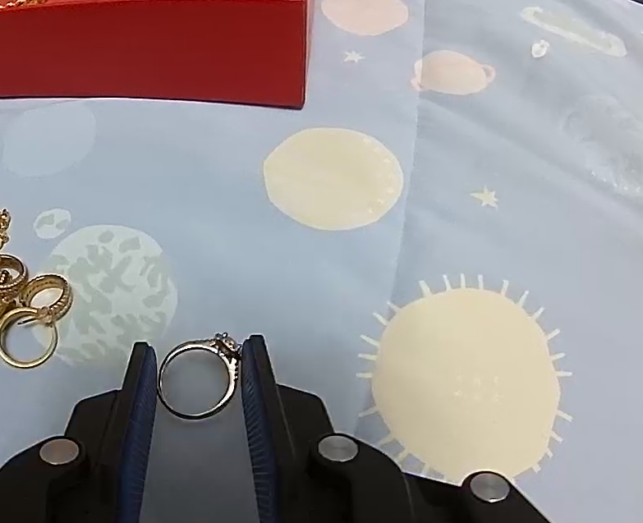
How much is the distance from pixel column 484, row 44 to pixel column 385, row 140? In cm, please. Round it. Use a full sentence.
The 3D distance between pixel column 484, row 44 and pixel column 385, row 140 comes to 9 cm.
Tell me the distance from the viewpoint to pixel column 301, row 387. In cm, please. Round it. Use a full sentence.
The camera's distance to pixel column 301, row 387 comes out to 14 cm.
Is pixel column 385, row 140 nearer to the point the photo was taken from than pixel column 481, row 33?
yep
